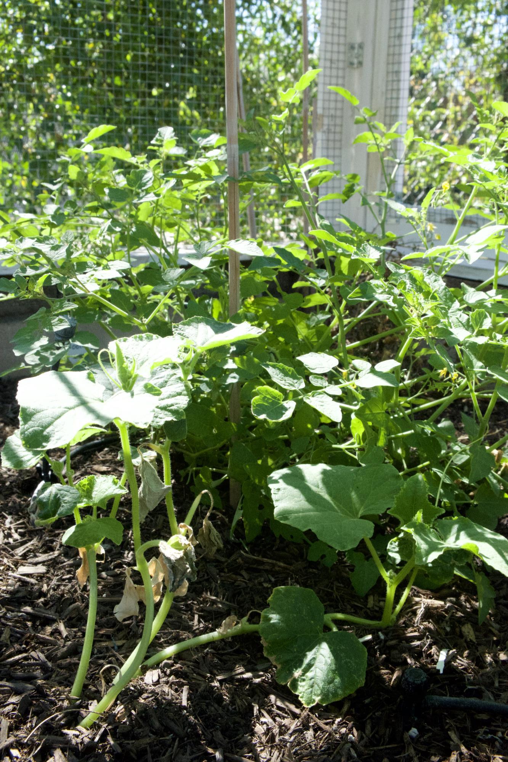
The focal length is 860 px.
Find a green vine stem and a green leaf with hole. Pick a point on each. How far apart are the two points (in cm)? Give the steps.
Green vine stem: pixel (140, 653), depth: about 109.6 cm
Green leaf with hole: pixel (333, 500), depth: about 118.8 cm
Gap across the image: about 31.3 cm
Depth gap = 118.8 - 109.6 = 9.2 cm
Total distance = sqrt(gap across the image^2 + depth gap^2) = sqrt(31.3^2 + 9.2^2) = 32.6 cm
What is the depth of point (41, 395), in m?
0.979
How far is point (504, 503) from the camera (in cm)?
137.1
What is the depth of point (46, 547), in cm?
144.8
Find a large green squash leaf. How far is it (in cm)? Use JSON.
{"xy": [94, 404], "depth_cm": 95.9}
